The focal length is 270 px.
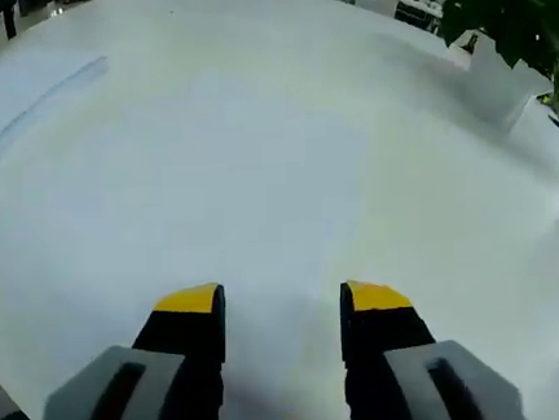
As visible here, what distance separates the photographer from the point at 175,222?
166 millimetres

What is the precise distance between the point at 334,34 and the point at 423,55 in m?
0.244

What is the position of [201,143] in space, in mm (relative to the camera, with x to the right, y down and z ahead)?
(-64, -53, 212)

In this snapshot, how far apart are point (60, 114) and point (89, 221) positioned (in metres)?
0.159

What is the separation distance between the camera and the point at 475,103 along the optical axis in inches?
13.60

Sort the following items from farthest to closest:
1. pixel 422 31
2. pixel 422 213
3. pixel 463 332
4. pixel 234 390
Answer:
pixel 422 31
pixel 422 213
pixel 463 332
pixel 234 390

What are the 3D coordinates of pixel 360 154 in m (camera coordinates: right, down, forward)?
(0.072, -0.048, 0.233)

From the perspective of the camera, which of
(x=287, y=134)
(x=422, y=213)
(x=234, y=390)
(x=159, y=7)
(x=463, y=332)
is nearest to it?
(x=234, y=390)

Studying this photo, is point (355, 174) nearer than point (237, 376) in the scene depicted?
No

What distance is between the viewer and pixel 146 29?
14.74 inches

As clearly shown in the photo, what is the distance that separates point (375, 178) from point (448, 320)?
0.422 feet

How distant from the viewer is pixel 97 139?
0.647 ft

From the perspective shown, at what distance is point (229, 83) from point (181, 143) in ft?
0.368

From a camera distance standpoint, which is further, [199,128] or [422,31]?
[422,31]

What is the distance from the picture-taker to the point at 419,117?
299 millimetres

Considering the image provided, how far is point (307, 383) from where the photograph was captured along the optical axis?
0.120 m

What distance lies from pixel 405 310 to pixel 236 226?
0.116 m

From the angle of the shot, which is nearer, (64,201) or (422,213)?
(64,201)

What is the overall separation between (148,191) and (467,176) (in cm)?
30.0

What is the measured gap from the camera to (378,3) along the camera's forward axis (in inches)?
72.75

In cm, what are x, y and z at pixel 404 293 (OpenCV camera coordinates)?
(7.9, 5.6, 15.7)

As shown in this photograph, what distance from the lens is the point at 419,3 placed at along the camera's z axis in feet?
7.263

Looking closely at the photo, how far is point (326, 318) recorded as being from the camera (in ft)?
0.471
